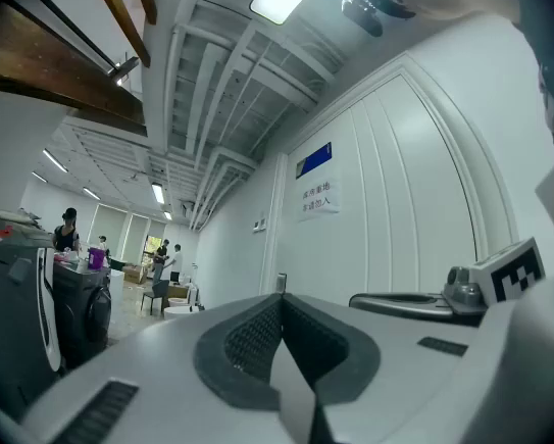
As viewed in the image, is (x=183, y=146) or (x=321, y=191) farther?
(x=183, y=146)

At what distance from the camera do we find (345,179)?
62.0 centimetres

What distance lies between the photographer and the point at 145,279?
12.219ft

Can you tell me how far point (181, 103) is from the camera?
1222mm

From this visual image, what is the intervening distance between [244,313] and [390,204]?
53.4 centimetres

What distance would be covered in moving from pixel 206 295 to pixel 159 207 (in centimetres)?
271.6

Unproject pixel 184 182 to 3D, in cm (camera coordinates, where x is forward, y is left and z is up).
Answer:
(280.5, 188.8, 80.8)

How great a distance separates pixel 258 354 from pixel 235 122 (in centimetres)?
183.7

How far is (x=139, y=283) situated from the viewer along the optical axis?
141.51 inches

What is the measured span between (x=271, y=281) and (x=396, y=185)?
2.589 feet

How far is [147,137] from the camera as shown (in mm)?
1386

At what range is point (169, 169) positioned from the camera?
7.816ft

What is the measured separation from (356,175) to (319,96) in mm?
845

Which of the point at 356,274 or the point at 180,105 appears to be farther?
the point at 180,105

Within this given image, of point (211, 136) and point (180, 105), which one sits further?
point (211, 136)

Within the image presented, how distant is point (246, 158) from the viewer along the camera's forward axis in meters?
1.603

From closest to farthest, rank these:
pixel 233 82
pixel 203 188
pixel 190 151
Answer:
1. pixel 233 82
2. pixel 190 151
3. pixel 203 188

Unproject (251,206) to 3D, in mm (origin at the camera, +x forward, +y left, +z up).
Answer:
(1525, 256, 154)

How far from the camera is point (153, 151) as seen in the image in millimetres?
1655

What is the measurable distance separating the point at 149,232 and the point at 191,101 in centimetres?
399.7

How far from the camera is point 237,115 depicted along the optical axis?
1.368 meters

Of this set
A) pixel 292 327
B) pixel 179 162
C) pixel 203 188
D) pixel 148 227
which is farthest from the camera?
pixel 148 227

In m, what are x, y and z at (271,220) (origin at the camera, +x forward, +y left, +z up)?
(1.040, 0.034, 0.007)
